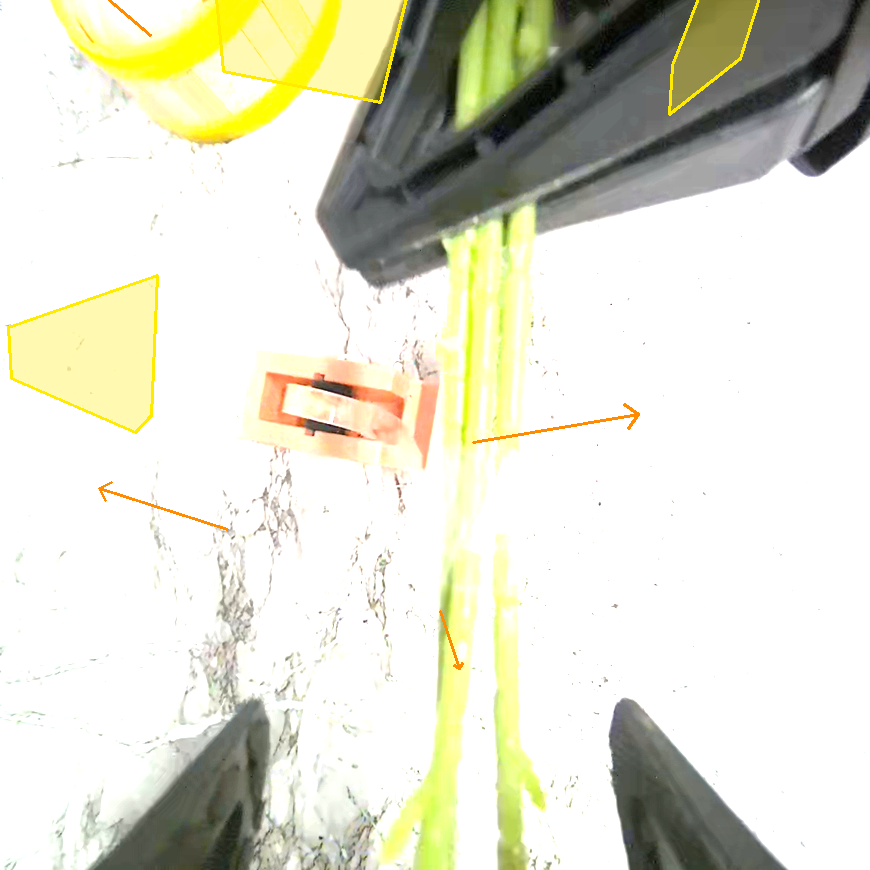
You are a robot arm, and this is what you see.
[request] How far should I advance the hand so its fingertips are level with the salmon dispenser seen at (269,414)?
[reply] 154mm
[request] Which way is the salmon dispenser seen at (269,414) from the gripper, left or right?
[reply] left
